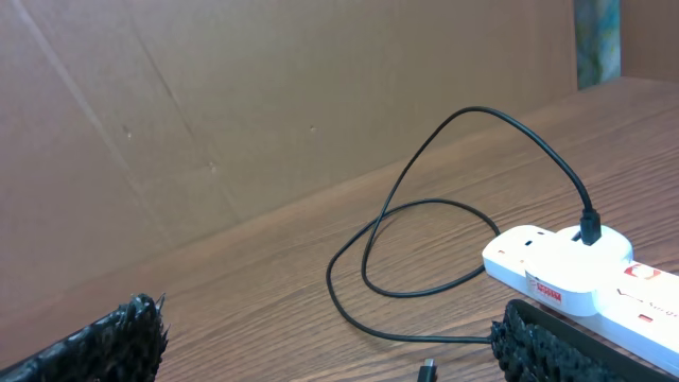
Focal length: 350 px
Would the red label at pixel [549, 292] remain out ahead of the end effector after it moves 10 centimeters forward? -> yep
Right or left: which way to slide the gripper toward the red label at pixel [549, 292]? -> right
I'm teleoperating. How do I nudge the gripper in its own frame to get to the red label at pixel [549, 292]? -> right by 15.6 centimeters; down by 10.2 centimeters; forward by 12.6 centimeters
